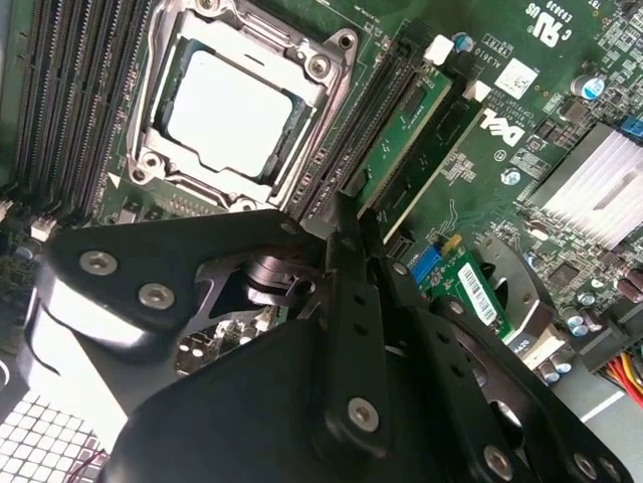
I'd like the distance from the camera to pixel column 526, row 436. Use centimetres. It's about 9.2 centimetres away.
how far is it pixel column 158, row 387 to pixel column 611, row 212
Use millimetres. It comes to 191 millimetres.
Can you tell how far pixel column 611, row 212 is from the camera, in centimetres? Looks like 17.2 centimetres.
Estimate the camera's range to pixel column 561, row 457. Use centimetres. That's 8.0 centimetres.
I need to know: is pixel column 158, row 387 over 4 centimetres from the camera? yes
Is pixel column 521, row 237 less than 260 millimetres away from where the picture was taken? yes
